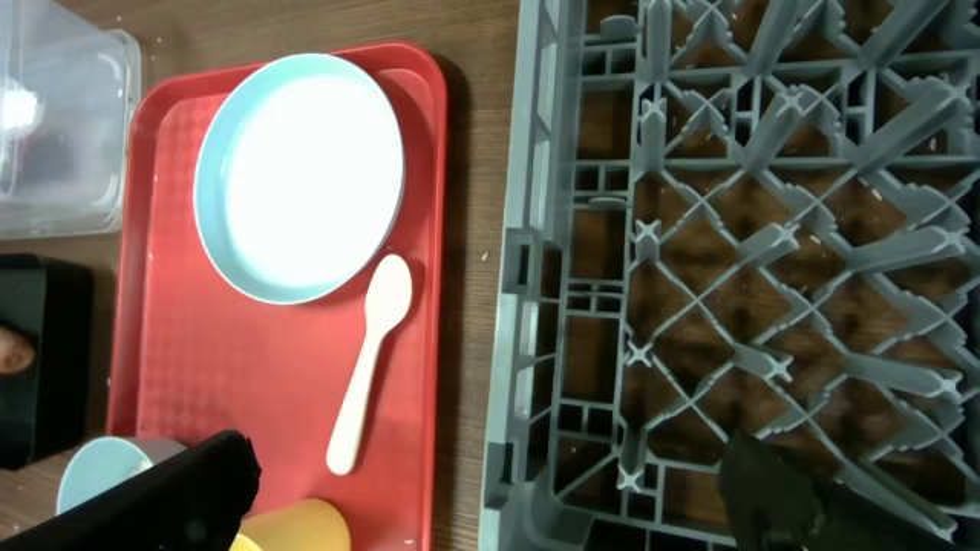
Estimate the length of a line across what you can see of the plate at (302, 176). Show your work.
Real span ≈ 18.5 cm
Edges: (298, 55), (298, 303)
Span in the image = 303 − 55 = 248 px
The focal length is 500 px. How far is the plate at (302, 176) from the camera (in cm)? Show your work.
Depth = focal length × real span ÷ span in the image = 500 × 18.5 ÷ 248 = 37.3 cm
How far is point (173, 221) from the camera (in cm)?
42.5
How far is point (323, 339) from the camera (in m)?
0.36
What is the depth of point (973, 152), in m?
0.24
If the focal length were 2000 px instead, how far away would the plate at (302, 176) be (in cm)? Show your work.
Depth = focal length × real span ÷ span in the image = 2000 × 18.5 ÷ 248 = 149.2 cm
